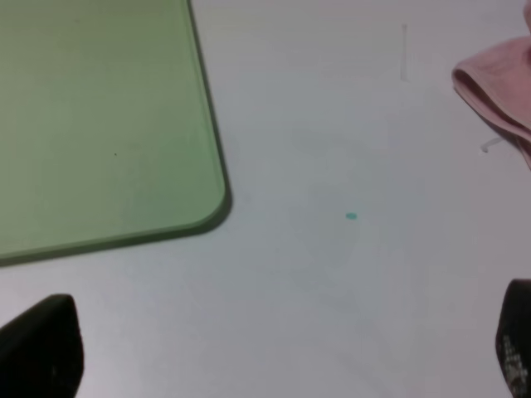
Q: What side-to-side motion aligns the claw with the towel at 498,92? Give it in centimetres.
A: Right 19.9 cm
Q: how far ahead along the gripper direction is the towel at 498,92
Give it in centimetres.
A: Approximately 34.6 cm
